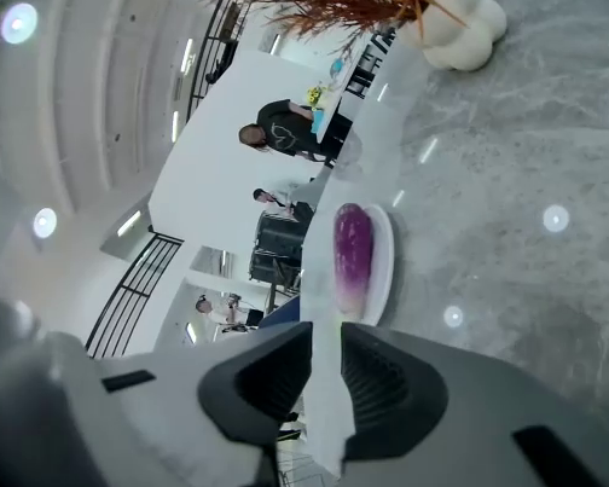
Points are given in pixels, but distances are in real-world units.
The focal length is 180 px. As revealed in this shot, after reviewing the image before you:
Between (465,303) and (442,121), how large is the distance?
18.4 cm

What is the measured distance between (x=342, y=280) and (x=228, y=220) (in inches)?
145.44

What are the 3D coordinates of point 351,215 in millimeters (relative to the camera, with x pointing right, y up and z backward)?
(55, 33, -210)

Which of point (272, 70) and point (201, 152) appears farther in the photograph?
point (201, 152)

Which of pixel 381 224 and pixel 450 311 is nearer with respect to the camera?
pixel 450 311

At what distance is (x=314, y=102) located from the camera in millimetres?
1158

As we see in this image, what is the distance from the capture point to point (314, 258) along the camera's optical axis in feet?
1.667

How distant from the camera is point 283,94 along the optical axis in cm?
219.8

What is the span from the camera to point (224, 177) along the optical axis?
2.974 m

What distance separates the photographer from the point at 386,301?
165 mm

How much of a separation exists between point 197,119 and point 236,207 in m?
1.643

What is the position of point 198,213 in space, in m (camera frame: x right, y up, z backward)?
(-2.123, 0.585, -3.443)

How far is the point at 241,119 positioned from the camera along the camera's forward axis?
2.414 metres

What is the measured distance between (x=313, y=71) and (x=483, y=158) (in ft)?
9.802

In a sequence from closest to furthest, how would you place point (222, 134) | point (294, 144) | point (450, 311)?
point (450, 311) → point (294, 144) → point (222, 134)

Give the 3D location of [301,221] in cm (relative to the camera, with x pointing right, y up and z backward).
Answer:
(-5.2, 34.3, -286.9)

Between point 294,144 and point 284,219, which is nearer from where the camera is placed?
point 294,144

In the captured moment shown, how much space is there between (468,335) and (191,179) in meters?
3.817

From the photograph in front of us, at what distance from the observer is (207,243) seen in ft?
12.940

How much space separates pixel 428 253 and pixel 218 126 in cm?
330.7

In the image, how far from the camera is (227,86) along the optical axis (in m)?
2.117

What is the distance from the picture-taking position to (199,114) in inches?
92.16

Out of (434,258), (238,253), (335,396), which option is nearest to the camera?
(434,258)
